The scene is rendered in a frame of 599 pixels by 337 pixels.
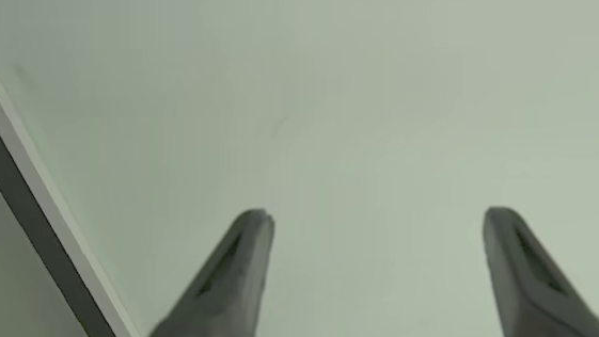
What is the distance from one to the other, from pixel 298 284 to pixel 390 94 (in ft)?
0.94

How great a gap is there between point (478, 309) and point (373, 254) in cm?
16.6

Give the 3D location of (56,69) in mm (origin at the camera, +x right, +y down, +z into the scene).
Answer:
(-269, -110, 615)

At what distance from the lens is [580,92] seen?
0.53m

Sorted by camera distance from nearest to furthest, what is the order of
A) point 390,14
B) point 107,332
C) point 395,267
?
point 390,14 < point 395,267 < point 107,332

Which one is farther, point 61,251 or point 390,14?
point 61,251

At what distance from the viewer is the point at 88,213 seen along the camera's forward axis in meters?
0.70

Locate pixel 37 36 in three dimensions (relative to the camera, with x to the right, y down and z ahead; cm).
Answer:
(-28.1, -14.3, 60.1)

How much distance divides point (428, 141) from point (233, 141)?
0.23m

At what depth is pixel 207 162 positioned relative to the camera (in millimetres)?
635

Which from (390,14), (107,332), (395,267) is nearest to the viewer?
(390,14)

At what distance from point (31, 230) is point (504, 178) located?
0.60 metres

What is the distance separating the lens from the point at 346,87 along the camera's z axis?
0.57m

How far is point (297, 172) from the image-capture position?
62.3cm

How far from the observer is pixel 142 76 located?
0.60m

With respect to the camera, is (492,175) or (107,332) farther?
(107,332)

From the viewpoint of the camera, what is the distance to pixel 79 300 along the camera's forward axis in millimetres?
758

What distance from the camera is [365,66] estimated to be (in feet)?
1.82

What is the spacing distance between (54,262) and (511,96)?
0.62 m

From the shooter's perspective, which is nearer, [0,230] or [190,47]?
[190,47]

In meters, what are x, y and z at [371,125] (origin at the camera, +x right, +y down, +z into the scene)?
(0.081, -0.049, 0.582)

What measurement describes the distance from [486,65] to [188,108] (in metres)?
0.33

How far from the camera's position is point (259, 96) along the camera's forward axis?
588 millimetres
